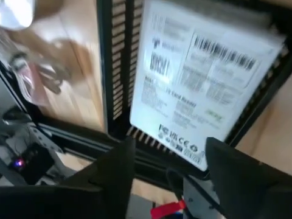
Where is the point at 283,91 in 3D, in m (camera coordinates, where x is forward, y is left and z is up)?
(0.153, -0.111, 0.015)

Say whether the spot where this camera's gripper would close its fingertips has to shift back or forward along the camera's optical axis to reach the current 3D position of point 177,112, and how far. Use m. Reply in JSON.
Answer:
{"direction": "forward", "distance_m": 0.056}

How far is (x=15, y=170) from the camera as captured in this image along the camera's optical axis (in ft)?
8.916

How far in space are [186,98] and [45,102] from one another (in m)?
0.187

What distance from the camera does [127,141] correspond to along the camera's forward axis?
98 mm

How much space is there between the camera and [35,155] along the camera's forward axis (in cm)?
288.3

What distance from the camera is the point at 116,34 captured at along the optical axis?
13.3 centimetres

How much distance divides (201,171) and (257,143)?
6.6 cm

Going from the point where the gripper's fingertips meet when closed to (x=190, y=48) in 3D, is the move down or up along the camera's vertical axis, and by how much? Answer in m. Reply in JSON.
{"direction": "up", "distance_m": 0.058}

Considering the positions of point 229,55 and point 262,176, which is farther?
point 229,55

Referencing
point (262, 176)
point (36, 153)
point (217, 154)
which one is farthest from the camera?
point (36, 153)

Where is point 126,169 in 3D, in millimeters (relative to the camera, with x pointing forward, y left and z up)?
(81, 8, -24)

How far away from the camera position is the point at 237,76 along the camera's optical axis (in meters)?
0.121

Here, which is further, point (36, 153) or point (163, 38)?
point (36, 153)

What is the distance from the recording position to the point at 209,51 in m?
0.117

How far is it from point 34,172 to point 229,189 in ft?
11.112

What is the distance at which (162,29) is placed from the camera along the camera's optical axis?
12.1cm

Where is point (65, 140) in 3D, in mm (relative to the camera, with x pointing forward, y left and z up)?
(363, 146, -56)

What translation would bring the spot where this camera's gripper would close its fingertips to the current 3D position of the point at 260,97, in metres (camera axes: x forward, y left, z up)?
(0.007, -0.055, 0.027)

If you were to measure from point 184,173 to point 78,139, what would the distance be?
0.204 meters

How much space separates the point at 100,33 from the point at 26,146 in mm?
3463

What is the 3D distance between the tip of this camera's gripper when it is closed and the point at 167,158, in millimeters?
102

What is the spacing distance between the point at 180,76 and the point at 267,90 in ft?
0.184

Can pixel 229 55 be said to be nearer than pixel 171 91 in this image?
Yes

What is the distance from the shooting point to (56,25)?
0.219m

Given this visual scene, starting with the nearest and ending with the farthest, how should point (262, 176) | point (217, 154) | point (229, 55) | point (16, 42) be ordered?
point (262, 176), point (217, 154), point (229, 55), point (16, 42)

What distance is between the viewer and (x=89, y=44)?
21.5cm
